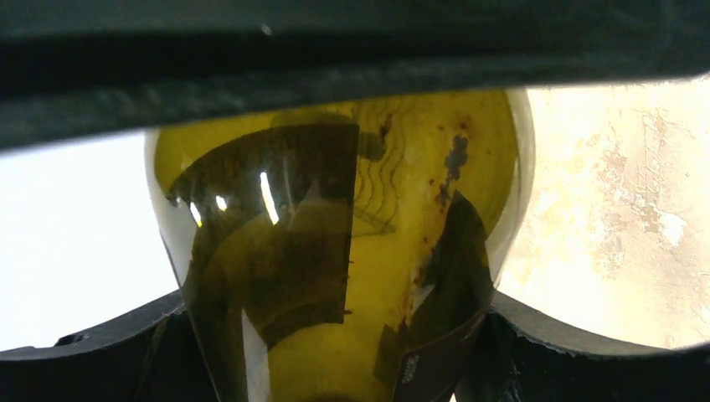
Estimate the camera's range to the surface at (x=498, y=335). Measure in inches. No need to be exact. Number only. 3
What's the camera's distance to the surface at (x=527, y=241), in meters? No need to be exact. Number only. 0.37
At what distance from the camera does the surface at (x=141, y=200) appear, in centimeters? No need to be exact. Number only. 61
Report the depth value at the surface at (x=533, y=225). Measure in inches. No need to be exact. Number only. 14
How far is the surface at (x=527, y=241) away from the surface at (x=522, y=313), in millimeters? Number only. 310
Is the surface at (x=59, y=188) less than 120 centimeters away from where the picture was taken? yes
